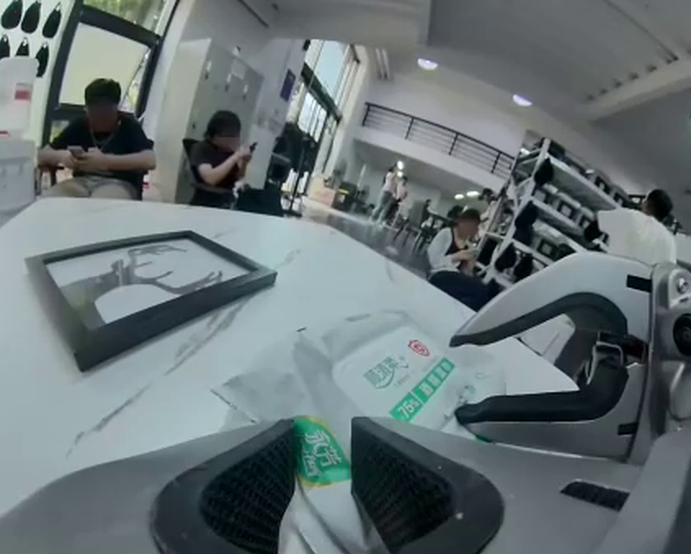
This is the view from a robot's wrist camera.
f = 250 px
Can you estimate how far the white lid label at (417, 376) is from the point at (445, 129)?

622.3 centimeters

Using depth, how far is the point at (383, 103) from the point at (513, 368)?

626.4 centimeters

Is the point at (463, 262) more than 140 centimeters from where the picture was taken? Reply YES or NO.

YES

How far is the point at (353, 303) beyond the point at (419, 366) as seen from the camera?

14.3 centimeters

Is the white lid label at (417, 376) out past 8 centimeters from the camera? Reply YES or NO.

YES

What is the true 3D distance from the point at (175, 159) to the point at (353, 303)?

235.0 centimeters

Is the point at (383, 103) less than 1000 centimeters from the camera? Reply YES or NO.

YES

